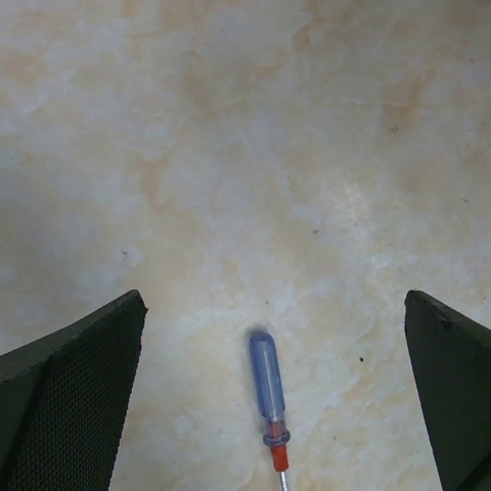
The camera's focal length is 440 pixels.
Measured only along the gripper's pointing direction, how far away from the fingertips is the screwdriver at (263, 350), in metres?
Looks like 0.066 m.
